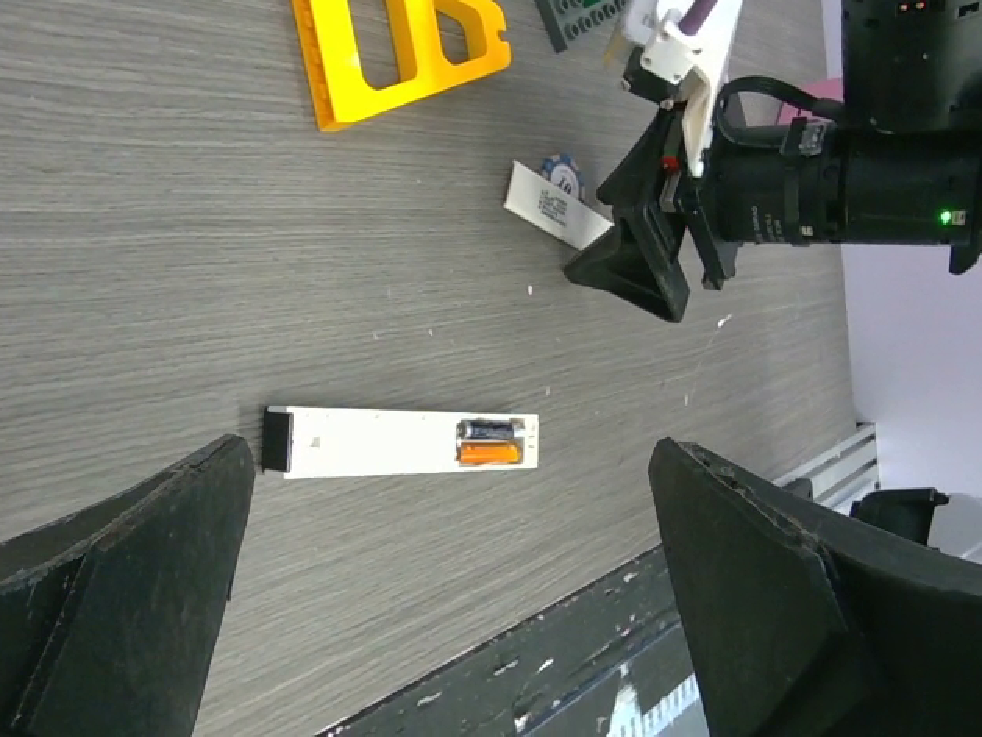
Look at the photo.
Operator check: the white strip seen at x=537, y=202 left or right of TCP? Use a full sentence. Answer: To grasp the white strip seen at x=537, y=202, the jaws have to slide right.
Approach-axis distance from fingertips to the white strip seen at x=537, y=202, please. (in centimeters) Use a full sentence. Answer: The axial distance from the jaws to the white strip seen at x=537, y=202 is 25 cm.
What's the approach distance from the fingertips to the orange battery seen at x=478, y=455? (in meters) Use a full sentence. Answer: In the pointing direction, the distance still to close between the jaws and the orange battery seen at x=478, y=455 is 0.10 m.
